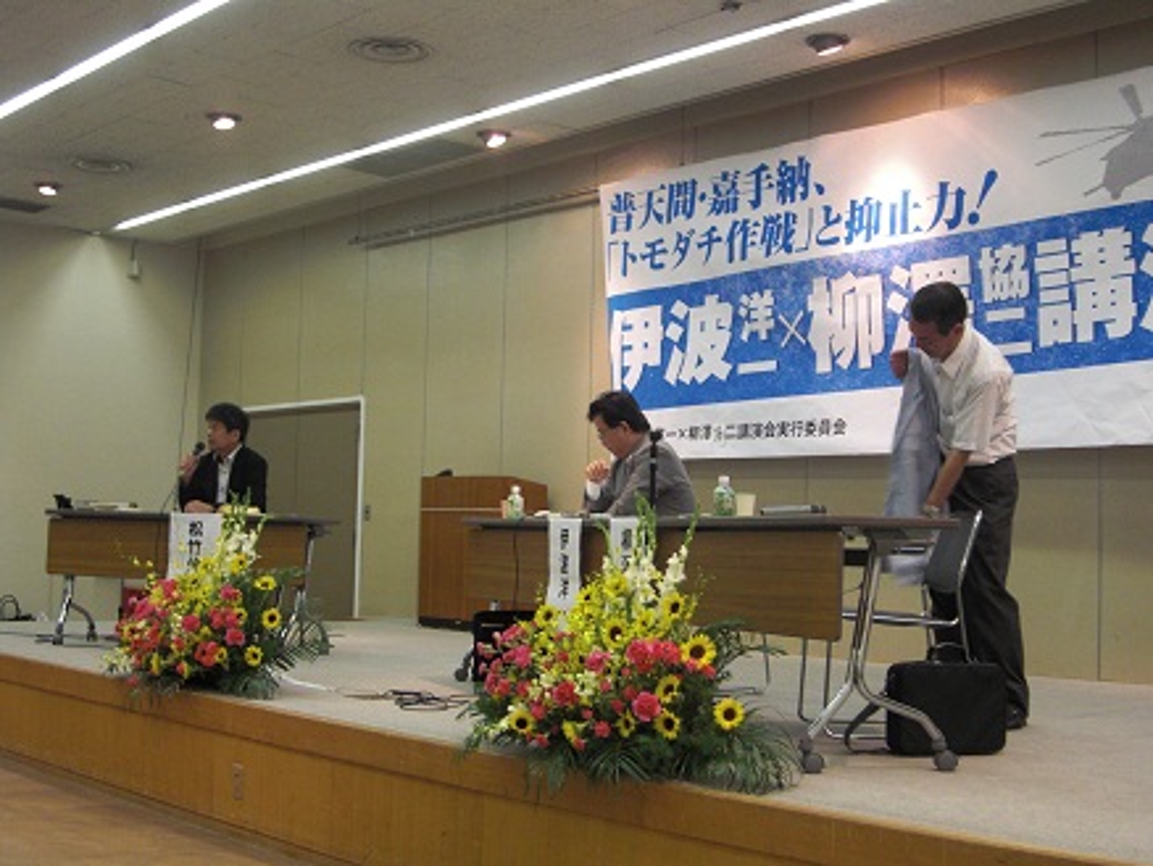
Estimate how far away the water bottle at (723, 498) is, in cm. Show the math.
Edges: (724, 474), (724, 516)
True size ≈ 13.8 cm
Size in pixels = 516 - 474 = 42 px
Focal length ≈ 1530 px
Depth = focal length * true size / size in pixels = 1530 * 13.8 / 42 = 502.7 cm
